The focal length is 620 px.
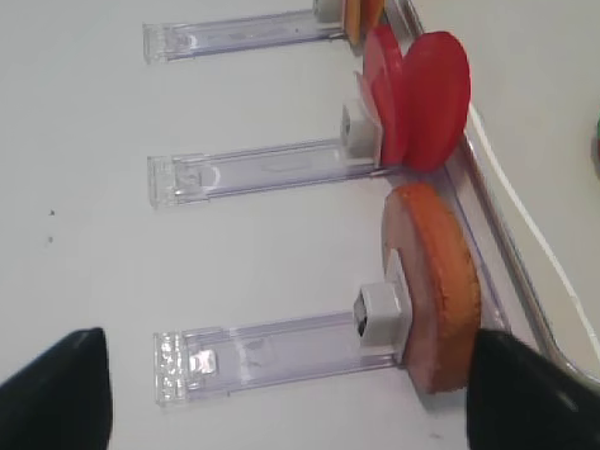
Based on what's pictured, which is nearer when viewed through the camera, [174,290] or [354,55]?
[174,290]

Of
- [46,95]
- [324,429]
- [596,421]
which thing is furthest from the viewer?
[46,95]

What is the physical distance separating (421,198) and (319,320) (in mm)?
100

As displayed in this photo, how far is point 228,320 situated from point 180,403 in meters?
0.05

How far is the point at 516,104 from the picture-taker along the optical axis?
1.407 ft

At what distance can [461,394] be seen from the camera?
319mm

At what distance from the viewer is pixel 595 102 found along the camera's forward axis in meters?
0.42

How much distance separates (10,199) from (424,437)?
28.7 centimetres

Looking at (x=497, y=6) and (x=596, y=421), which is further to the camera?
(x=497, y=6)

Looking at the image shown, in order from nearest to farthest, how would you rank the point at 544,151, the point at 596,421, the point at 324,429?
the point at 596,421, the point at 324,429, the point at 544,151

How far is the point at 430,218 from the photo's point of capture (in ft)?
0.88

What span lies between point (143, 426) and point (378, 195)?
0.625ft

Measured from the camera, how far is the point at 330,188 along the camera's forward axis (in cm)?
39.5

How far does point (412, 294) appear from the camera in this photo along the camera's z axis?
11.20 inches

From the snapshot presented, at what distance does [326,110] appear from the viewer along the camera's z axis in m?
0.43

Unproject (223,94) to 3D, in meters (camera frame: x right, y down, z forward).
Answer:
(-0.055, -0.094, 0.444)

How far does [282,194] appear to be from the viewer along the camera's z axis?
39.2 centimetres

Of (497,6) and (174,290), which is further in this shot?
(497,6)

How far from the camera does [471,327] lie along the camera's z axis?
0.25m

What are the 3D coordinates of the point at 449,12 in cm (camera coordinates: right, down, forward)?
(11.7, -16.6, 48.7)

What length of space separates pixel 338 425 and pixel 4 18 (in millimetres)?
418

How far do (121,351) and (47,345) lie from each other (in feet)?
0.14

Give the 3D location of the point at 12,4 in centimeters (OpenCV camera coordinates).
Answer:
(-23.9, -18.3, 50.9)
